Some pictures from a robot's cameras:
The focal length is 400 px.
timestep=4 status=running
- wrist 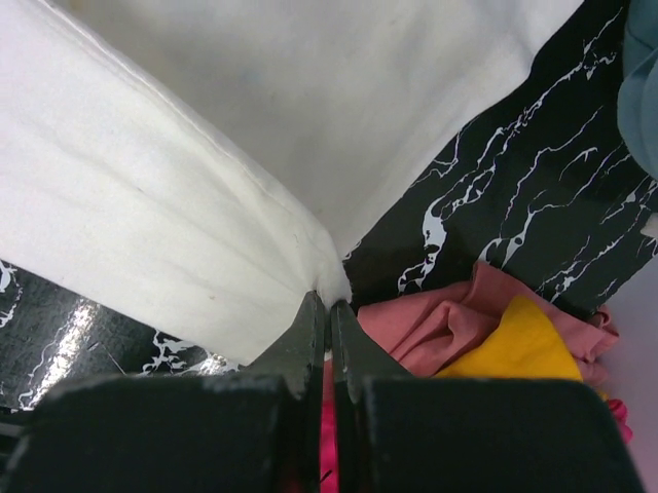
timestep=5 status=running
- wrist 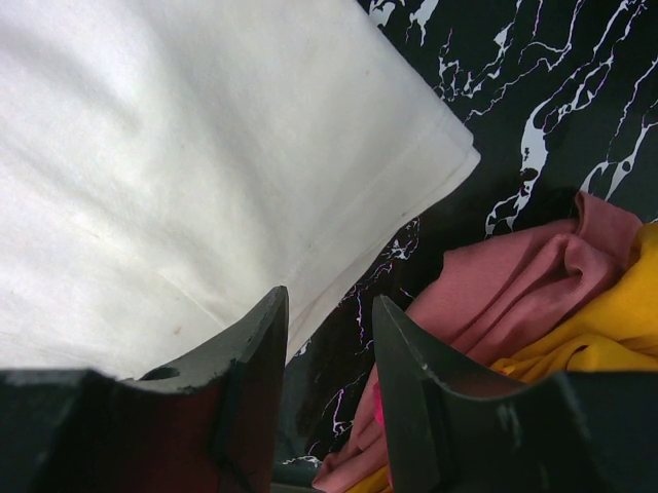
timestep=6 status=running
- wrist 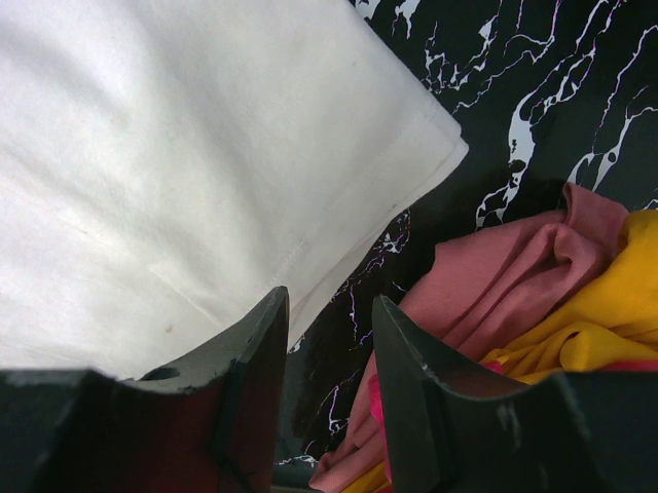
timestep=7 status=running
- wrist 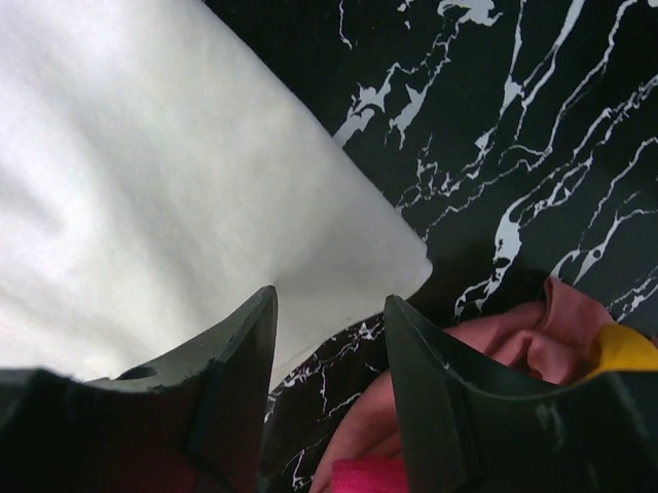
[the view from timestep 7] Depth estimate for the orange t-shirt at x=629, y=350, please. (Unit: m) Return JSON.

{"answer_m": 0.175}

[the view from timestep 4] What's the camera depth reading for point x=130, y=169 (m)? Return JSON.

{"answer_m": 0.176}

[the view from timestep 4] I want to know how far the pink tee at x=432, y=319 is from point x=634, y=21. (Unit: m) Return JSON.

{"answer_m": 0.185}

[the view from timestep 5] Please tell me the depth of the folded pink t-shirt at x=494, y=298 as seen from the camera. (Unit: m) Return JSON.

{"answer_m": 0.198}

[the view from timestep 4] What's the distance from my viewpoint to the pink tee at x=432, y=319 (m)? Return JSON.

{"answer_m": 0.247}

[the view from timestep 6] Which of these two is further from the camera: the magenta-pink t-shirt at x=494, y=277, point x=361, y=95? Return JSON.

{"answer": "magenta-pink t-shirt at x=494, y=277"}

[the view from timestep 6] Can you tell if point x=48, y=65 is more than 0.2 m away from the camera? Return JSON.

{"answer": false}

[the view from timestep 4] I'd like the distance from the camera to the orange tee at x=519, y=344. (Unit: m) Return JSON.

{"answer_m": 0.226}

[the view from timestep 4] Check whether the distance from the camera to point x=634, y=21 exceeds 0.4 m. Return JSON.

{"answer": false}

